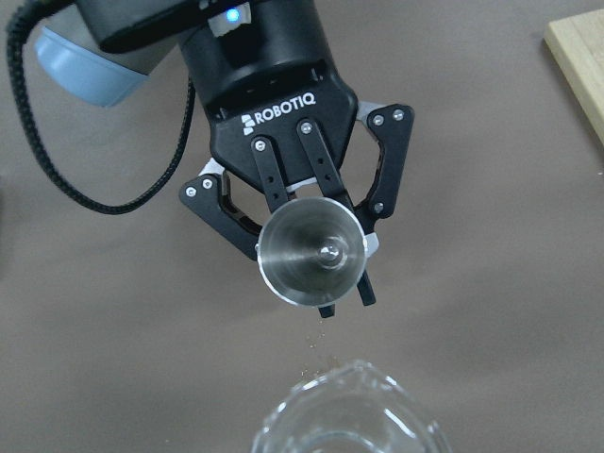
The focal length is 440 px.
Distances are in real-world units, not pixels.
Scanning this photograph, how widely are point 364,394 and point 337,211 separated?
191 millimetres

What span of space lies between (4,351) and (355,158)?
0.362 metres

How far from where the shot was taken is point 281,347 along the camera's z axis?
34.8cm

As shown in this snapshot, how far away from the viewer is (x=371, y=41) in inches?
17.92

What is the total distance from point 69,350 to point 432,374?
0.304 meters

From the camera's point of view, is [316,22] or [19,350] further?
[19,350]

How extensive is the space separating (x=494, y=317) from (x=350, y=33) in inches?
12.61

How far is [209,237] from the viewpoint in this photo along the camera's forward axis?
0.398 m

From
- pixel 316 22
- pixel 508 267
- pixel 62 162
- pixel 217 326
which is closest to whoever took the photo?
pixel 316 22

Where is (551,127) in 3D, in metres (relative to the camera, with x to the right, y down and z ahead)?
(0.217, -0.085, 0.381)

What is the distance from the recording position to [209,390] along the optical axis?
34.4 centimetres

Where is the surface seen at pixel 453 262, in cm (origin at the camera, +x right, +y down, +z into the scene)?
(12.1, 3.0, 35.0)

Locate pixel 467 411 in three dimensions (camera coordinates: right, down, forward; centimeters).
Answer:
(11.6, 13.2, 30.7)

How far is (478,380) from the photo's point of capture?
31.4cm

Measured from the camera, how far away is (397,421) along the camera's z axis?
31.1cm

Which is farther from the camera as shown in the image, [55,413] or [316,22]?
[55,413]

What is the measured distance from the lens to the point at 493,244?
35.0cm

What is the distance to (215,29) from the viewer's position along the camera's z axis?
18.9cm

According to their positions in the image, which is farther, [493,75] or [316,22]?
[493,75]

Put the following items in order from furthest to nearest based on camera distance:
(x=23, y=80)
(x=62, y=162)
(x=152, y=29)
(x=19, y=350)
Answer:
(x=62, y=162) → (x=19, y=350) → (x=23, y=80) → (x=152, y=29)

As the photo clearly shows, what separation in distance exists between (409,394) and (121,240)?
28.9 centimetres

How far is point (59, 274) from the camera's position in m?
0.411

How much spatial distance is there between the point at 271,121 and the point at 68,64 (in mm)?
189
